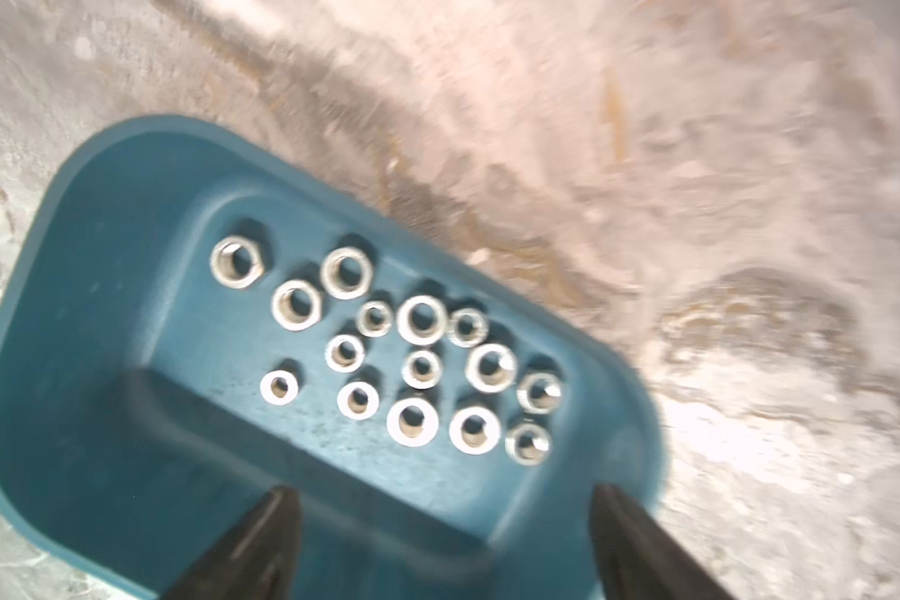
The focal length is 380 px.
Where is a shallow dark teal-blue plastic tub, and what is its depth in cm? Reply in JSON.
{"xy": [132, 442], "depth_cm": 18.0}
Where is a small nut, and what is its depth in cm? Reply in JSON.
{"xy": [338, 286], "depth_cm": 20.0}
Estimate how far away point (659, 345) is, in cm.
21.0
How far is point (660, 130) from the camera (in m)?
0.200
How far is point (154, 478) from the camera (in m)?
0.170
